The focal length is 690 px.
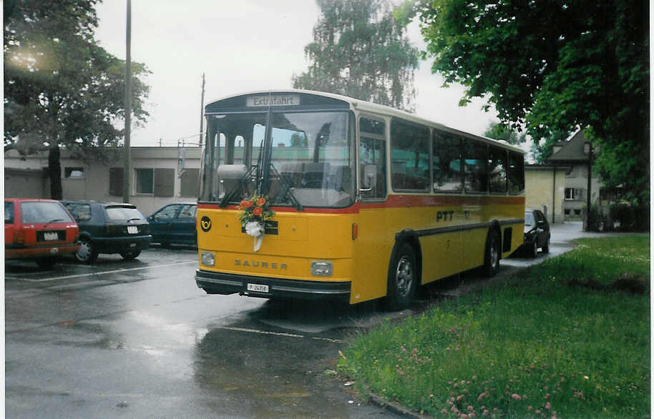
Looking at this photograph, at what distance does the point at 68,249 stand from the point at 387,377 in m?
10.6

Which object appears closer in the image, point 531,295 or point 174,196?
point 531,295

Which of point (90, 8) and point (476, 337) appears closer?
point (476, 337)

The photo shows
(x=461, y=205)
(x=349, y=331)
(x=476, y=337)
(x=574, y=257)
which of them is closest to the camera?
(x=476, y=337)

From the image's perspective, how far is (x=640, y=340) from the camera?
7.46m

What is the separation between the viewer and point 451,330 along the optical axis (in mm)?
7457

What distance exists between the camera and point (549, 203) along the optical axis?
5478 centimetres

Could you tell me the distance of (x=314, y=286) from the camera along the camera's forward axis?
8.66 m

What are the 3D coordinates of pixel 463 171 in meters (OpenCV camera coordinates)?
(2.50, -0.69, 12.72)

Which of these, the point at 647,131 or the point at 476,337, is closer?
the point at 476,337

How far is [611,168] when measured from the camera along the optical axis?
12.6 m

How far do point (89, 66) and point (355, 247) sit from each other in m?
24.8

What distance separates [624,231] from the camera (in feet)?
124

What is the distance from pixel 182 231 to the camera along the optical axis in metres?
21.3

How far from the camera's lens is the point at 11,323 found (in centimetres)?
880

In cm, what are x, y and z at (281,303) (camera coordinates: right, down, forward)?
(-70, 144, 1061)

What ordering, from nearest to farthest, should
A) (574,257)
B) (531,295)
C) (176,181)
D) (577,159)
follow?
(531,295)
(574,257)
(176,181)
(577,159)

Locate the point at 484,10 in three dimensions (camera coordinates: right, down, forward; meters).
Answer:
(2.97, -3.75, 13.02)

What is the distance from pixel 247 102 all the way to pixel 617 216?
113 ft

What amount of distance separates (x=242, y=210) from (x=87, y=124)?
26624 mm

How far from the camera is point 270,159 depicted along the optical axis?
29.4ft

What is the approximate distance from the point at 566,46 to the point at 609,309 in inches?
178

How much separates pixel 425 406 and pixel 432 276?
5990 mm
